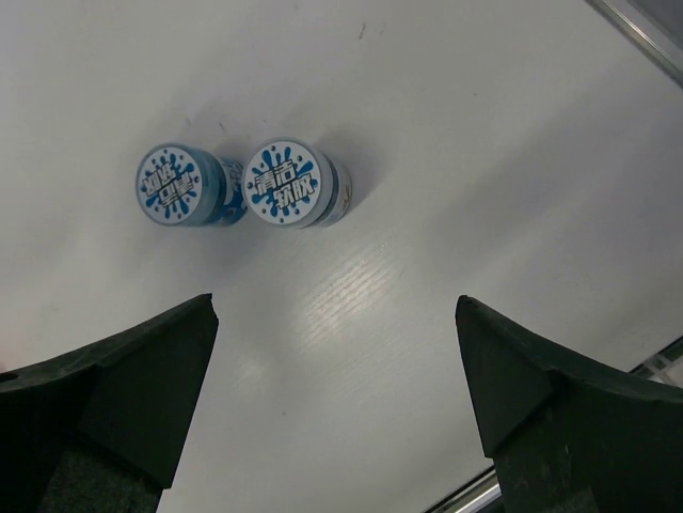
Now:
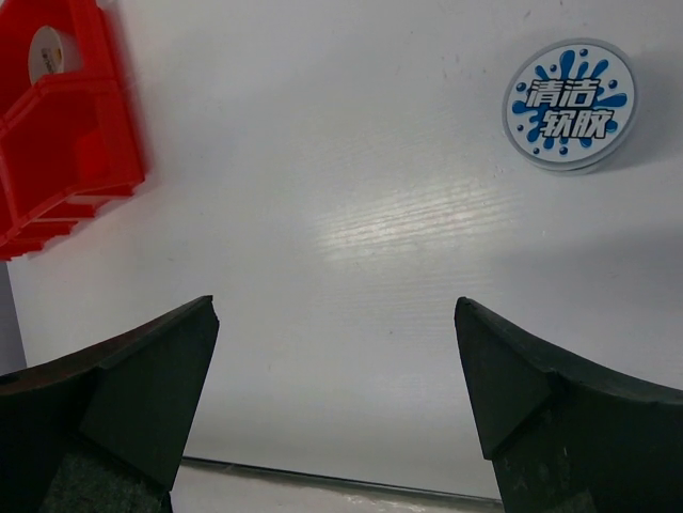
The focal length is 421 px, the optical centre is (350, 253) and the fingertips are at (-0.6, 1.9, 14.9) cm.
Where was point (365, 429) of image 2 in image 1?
out of view
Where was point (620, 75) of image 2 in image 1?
[300, 151]
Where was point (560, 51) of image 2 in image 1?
[260, 153]
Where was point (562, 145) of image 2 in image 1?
[294, 208]
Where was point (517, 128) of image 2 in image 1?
[262, 212]
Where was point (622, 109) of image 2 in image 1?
[313, 170]
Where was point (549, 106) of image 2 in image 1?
[272, 189]
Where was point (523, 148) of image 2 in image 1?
[273, 222]
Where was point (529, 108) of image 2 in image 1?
[262, 195]
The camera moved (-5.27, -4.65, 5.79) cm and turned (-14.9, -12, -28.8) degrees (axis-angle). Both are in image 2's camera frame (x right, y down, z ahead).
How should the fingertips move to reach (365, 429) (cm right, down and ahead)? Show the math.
In image 1: out of view, so can't triangulate
Depth by eye ≈ 37.4 cm
Right of the camera = (x − centre x) × depth / focal length = (365 − 350) × 37.4 / 421 = 1.3 cm
Down from the camera = (y − centre y) × depth / focal length = (429 − 253) × 37.4 / 421 = 15.6 cm
From the fingertips = (right, down, depth) − fingertips = (1.3, 15.6, 37.4) − (-0.6, 1.9, 14.9) = (1.9, 13.7, 22.5) cm
Would closing now pinch that exact spot? no
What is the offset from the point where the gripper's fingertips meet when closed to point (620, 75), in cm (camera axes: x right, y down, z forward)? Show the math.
In image 1: (300, 151)
Lens distortion: small
Corrected for the turn = (300, 151) rotated by (14.9, 12, 28.8) degrees = (476, 37)
Shift in x = 476 − 620 = -144 px
Pixels from centre = 476 − 350 = 126 px
Depth = (focal length × move right − pixels from centre × move ahead) / shift = (421 × (-5.27) − 126 × 5.79) / (-144) = (-2218.67 − 729.54) / (-144) = -2948.21 / (-144) = 20.5 cm
Right of the camera ≈ 13.4 cm
Down from the camera ≈ -8.8 cm
From the fingertips = (right, down, depth) − fingertips = (13.4, -8.8, 20.5) − (-0.6, 1.9, 14.9) = (14.0, -10.7, 5.6) cm
Would closing now pinch that exact spot? no
